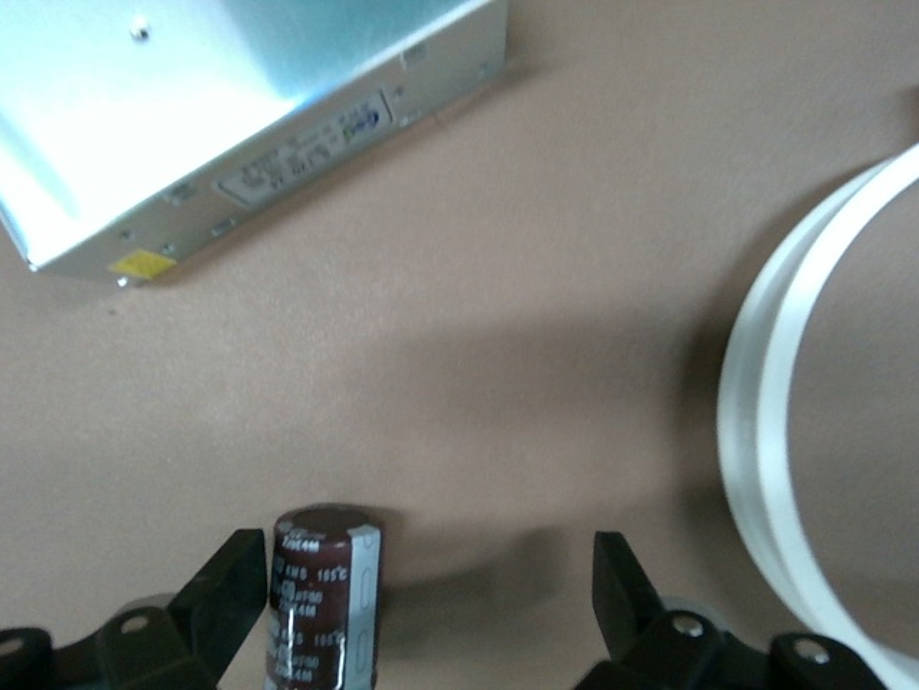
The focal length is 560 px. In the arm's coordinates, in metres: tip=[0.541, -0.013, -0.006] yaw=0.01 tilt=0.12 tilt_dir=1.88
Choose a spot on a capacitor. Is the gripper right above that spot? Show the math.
Capacitor: pixel (323, 603)
Spot straight below the gripper: (429, 560)
Offset right in the picture: about -0.023 m
Offset up in the picture: about 0.000 m
Picture right, in the arm's axes = (cos(yaw), sin(yaw)) = (cos(0.01), sin(0.01)) = (1.000, 0.010)
Picture up, in the arm's axes = (-sin(yaw), cos(yaw)) = (-0.010, 1.000)
Move = offset right * picture right + offset up * picture up = -0.023 * (1.000, 0.010) + 0.000 * (-0.010, 1.000) = (-0.023, 0.000) m
Target = tip + move = (0.541, -0.013) + (-0.023, 0.000) = (0.518, -0.013) m
Distance to move = sqrt((-0.023)^2 + 0.000^2) = 0.023 m
Lined up (within 0.02 m)? 0.023 >= 0.02, so no
